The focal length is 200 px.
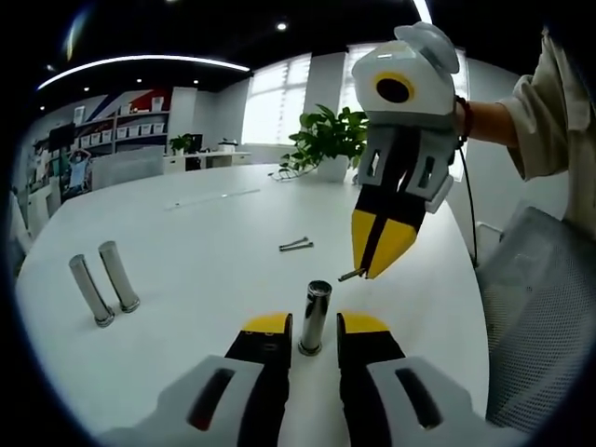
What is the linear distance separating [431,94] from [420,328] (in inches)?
7.68

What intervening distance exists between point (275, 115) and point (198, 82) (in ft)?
9.84

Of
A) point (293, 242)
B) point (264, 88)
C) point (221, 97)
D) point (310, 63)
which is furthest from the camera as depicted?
point (221, 97)

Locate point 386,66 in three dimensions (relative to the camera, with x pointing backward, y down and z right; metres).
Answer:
(-0.086, -0.101, 0.047)

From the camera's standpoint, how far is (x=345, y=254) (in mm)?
273

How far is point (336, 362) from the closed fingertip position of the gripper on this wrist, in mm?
44

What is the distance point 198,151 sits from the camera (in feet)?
9.68

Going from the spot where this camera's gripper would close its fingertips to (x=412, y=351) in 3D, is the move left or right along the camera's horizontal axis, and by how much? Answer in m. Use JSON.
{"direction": "right", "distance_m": 0.081}

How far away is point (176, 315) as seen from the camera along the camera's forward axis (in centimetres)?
13.0

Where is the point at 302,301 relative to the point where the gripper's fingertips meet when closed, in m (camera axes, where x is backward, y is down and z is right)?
(-0.063, 0.012, -0.012)

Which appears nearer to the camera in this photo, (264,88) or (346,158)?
(346,158)

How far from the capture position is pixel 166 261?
0.639 ft

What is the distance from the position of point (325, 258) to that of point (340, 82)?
2920 mm

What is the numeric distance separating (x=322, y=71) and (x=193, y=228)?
10.424ft

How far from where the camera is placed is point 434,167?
11.6cm

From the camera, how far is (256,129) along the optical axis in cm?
351.0

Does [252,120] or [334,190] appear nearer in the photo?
[334,190]

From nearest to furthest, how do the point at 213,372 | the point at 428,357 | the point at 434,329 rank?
the point at 213,372 < the point at 428,357 < the point at 434,329

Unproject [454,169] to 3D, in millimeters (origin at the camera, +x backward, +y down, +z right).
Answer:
(-1770, -661, 1658)

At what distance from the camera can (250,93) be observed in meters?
3.42

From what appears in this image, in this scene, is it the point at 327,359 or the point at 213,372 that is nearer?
the point at 213,372

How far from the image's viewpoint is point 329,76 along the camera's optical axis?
2308 millimetres

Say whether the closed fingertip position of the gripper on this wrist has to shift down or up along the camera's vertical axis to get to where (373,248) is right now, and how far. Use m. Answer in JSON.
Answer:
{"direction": "up", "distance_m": 0.043}

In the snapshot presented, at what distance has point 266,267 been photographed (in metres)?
0.22

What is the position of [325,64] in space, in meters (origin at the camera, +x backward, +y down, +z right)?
(-2.271, -2.503, 0.214)

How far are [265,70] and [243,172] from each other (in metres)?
3.75

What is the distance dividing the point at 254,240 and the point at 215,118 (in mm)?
5611
